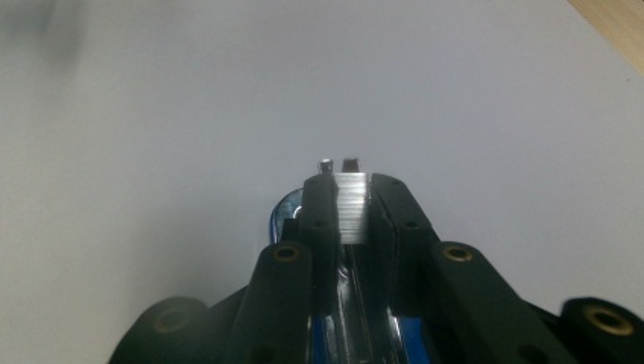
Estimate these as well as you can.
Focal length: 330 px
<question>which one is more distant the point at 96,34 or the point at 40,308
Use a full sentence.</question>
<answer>Of the point at 96,34 and the point at 40,308, the one sitting further away is the point at 96,34.</answer>
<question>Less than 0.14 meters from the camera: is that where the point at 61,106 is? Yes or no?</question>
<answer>No</answer>
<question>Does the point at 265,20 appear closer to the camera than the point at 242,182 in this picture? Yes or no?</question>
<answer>No</answer>
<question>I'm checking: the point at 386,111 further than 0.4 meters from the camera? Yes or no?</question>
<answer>No</answer>
